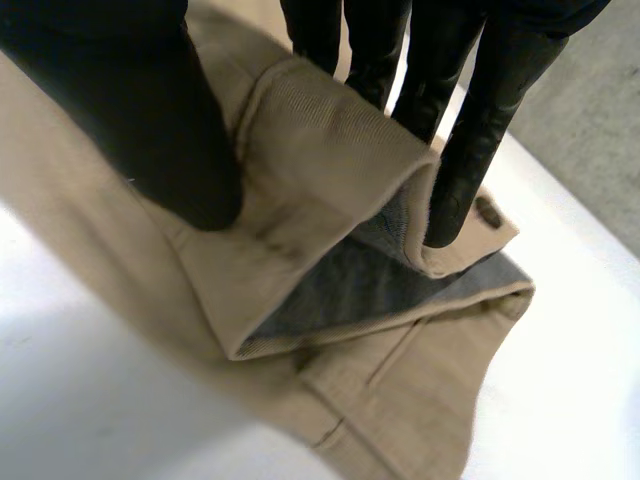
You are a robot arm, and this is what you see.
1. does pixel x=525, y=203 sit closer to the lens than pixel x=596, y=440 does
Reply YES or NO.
NO
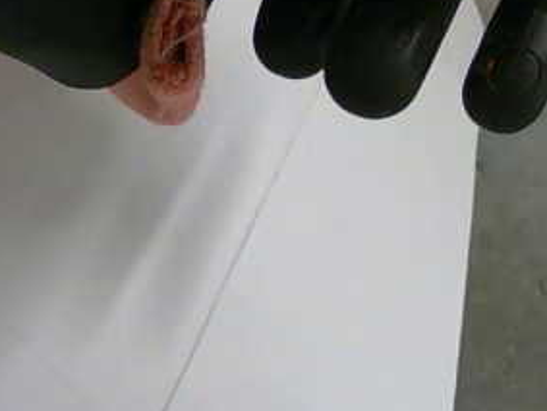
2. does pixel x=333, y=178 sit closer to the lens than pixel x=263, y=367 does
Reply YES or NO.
NO
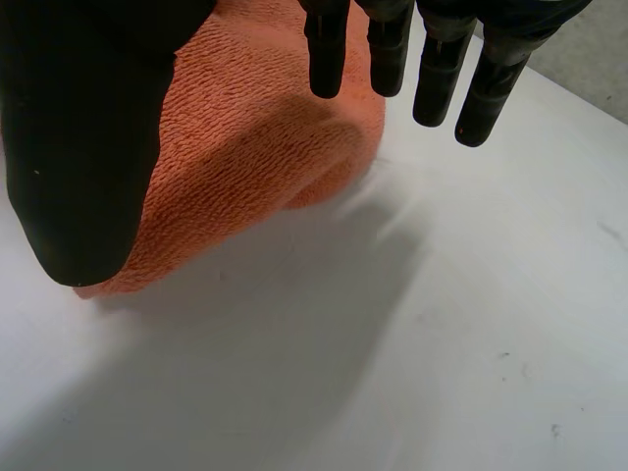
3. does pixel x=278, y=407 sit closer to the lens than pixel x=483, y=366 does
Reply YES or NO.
YES
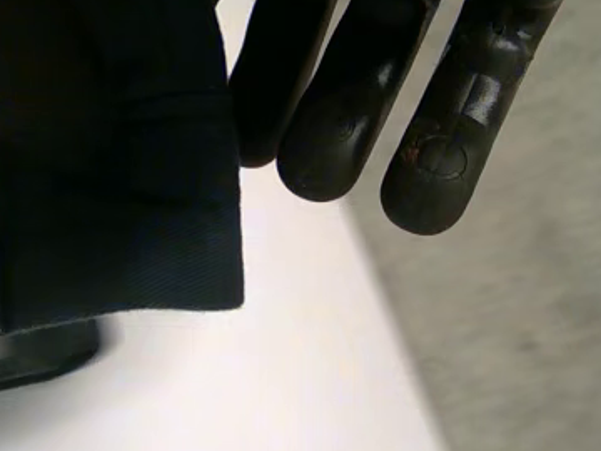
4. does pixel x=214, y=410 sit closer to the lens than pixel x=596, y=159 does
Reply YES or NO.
YES
